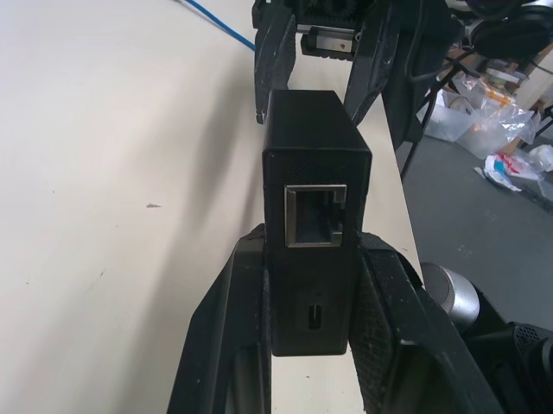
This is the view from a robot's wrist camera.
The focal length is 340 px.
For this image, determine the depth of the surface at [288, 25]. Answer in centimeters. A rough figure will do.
around 15 cm
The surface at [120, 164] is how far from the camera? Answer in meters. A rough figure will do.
around 0.20 m
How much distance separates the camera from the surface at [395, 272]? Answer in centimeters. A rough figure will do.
around 7 cm
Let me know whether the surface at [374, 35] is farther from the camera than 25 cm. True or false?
false
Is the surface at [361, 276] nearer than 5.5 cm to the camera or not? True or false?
false
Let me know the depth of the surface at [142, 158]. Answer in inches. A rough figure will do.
around 8 in
